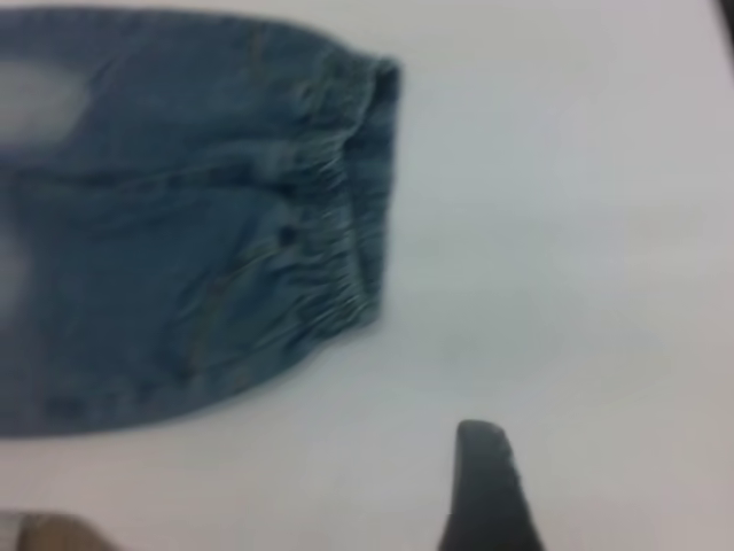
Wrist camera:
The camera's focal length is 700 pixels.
In the actual world, the point at 648,163 is how far from the waistband seen at 361,184 in centimeters? Don't guess: give 'null' if it isn't shown. -> 18.9
